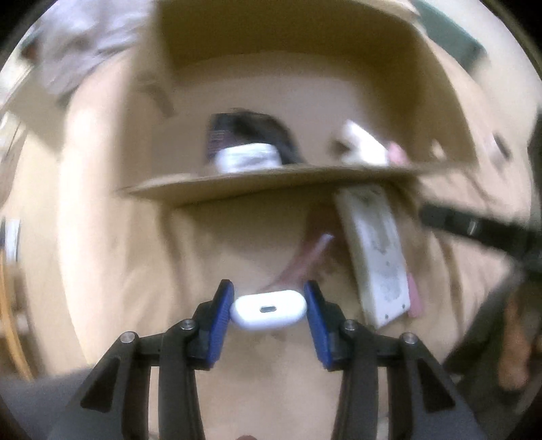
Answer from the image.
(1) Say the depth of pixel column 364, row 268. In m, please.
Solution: Approx. 0.142 m
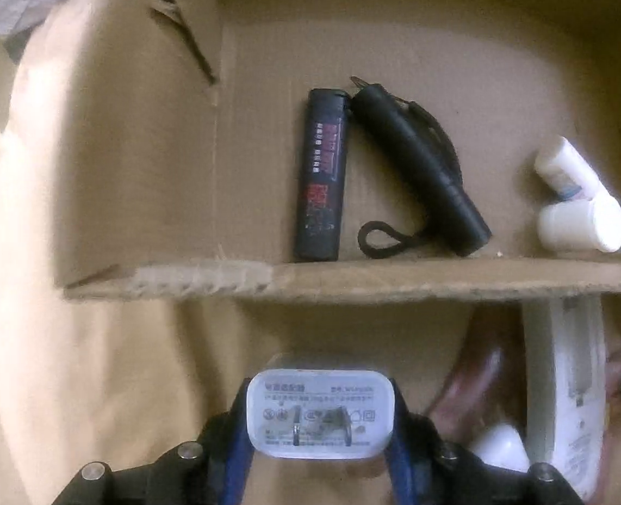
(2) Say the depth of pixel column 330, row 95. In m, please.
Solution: Approx. 0.140 m
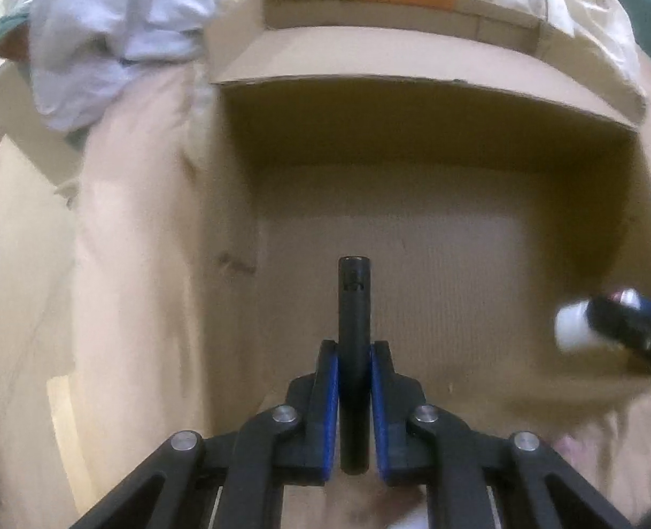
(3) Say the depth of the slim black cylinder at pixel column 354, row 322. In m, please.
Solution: Approx. 0.117 m
